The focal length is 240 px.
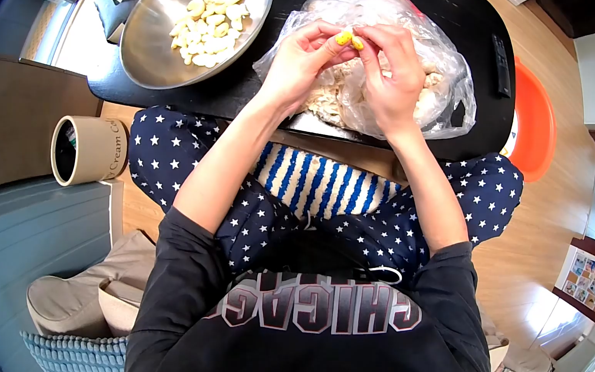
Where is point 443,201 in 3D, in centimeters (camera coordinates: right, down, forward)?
(18.8, 1.9, 26.5)

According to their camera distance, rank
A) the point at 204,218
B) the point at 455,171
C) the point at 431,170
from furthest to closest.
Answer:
the point at 455,171
the point at 204,218
the point at 431,170

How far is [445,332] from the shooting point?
0.184 meters

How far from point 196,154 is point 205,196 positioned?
0.079 meters

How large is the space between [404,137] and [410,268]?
0.249 metres

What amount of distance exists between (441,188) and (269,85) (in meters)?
0.242

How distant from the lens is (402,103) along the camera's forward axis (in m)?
0.204

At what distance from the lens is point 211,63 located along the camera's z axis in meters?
0.319

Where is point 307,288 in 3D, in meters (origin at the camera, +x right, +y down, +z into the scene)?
(0.010, 0.114, 0.246)

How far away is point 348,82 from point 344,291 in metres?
0.261

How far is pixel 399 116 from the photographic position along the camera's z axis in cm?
22.1

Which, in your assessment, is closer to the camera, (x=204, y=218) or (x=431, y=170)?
(x=431, y=170)

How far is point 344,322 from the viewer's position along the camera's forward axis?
220 millimetres

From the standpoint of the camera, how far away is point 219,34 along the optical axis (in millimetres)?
315

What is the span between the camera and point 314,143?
0.776m

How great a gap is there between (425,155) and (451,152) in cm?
16.5

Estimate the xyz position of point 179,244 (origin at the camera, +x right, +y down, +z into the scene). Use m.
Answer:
(-0.149, 0.071, 0.264)

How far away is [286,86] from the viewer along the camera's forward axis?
0.224 metres

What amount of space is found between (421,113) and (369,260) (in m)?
0.276

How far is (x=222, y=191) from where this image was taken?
27.9cm

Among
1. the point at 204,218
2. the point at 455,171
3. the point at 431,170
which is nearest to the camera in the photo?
the point at 431,170
